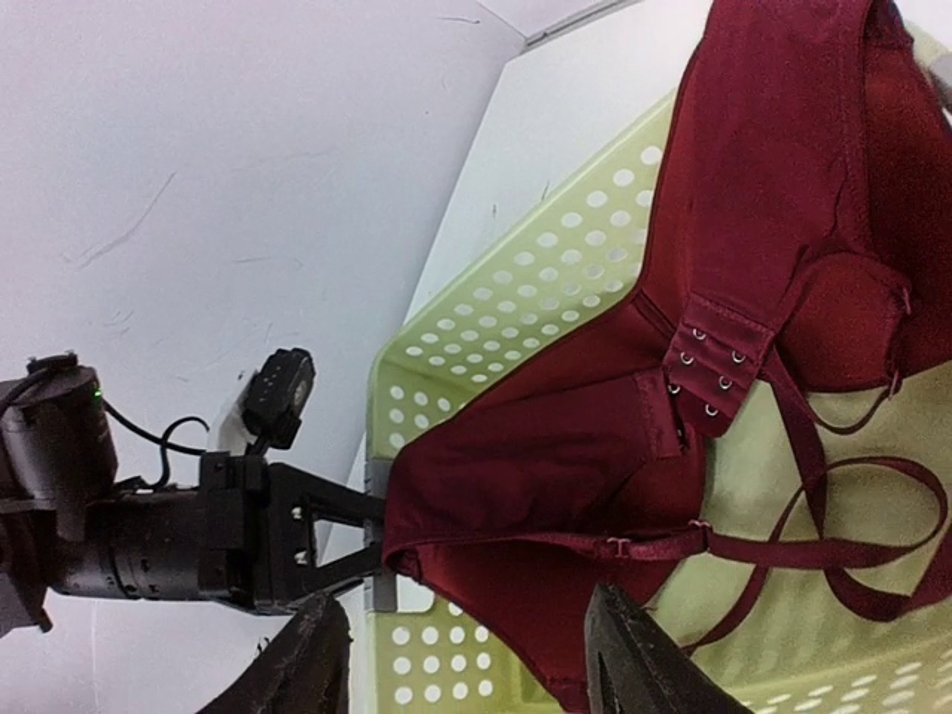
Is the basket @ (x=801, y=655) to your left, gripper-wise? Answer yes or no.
No

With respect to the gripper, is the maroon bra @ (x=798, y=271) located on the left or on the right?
Right, as far as I can tell.

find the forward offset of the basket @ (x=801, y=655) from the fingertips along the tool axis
1.3 cm along the approach axis.

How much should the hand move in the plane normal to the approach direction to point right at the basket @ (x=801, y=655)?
It's 12.1 cm to the right and 7.0 cm down in the gripper's frame.

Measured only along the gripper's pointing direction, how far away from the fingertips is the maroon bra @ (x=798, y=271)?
Approximately 8.6 cm.

